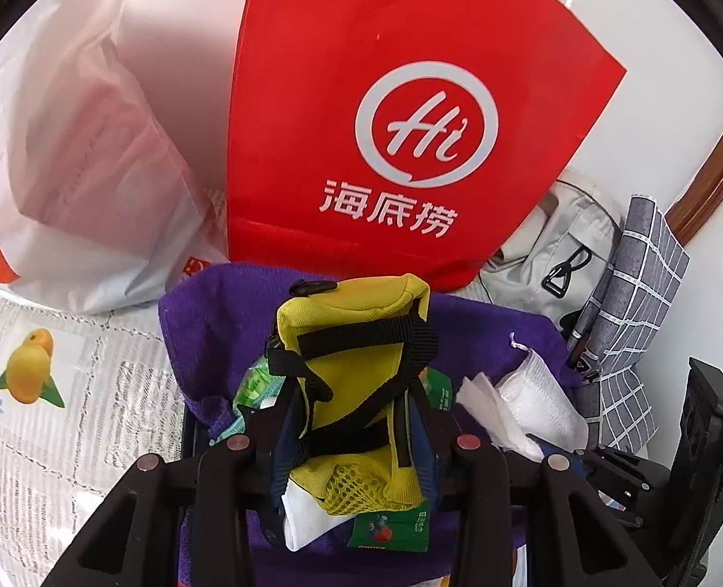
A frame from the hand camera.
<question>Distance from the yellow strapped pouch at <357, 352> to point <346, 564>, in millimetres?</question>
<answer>approximately 139 mm</answer>
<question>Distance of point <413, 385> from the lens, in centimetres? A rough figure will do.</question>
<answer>approximately 11 cm</answer>
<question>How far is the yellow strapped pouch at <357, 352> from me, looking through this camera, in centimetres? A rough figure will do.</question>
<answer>approximately 12 cm</answer>
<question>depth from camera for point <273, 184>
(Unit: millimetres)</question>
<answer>approximately 187 mm</answer>
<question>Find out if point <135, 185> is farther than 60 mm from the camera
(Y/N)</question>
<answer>Y</answer>
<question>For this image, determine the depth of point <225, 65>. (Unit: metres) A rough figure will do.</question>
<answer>approximately 0.19 m</answer>
